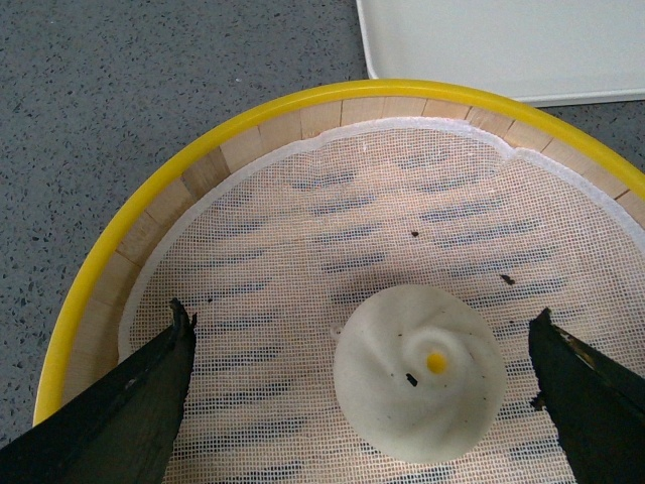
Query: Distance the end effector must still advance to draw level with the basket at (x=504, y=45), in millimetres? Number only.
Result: 205
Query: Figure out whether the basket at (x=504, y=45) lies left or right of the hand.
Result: right
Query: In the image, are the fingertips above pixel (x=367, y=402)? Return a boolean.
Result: True
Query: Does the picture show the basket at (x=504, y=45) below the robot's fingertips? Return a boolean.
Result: False
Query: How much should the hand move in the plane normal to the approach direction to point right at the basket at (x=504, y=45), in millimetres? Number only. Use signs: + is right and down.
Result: (107, -54)
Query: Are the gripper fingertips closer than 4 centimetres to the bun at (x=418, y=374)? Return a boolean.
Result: True
